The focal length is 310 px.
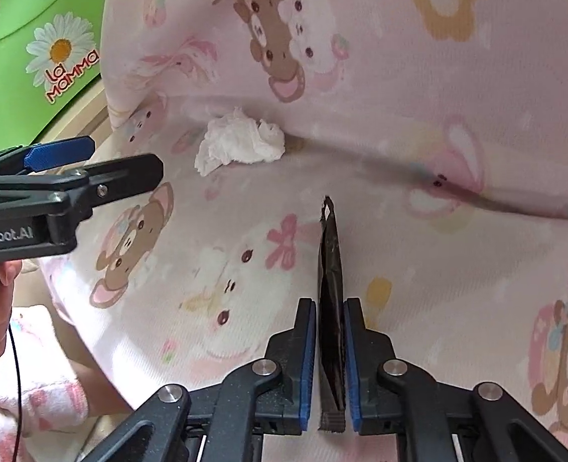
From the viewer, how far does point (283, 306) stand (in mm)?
140

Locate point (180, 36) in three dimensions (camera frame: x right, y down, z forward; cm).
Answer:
(-5.7, -9.9, 13.1)

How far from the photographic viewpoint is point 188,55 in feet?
0.63

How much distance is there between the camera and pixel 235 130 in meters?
0.19

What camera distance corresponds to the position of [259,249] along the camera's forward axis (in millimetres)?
161

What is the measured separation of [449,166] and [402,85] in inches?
1.75

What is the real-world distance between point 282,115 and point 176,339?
143mm

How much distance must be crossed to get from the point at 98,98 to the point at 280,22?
357mm

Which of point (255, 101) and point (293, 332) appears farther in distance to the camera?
point (255, 101)

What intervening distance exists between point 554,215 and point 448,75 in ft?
0.28

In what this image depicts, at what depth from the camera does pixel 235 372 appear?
0.08 m

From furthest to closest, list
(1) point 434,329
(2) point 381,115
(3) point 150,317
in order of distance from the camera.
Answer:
(3) point 150,317, (2) point 381,115, (1) point 434,329

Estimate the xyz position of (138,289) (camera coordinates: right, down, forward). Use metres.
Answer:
(-0.090, 0.035, 0.171)

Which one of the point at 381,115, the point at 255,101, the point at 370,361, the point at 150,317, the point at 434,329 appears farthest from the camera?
the point at 255,101

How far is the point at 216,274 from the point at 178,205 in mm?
64

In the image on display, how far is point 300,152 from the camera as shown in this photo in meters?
0.19

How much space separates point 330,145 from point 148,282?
135mm

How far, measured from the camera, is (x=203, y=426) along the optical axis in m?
0.07

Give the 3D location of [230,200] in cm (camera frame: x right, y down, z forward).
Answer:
(-3.3, -1.8, 18.5)

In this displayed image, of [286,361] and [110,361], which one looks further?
[110,361]

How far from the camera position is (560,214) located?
104 millimetres

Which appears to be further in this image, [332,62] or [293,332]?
[332,62]

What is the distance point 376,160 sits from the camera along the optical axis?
0.16 meters
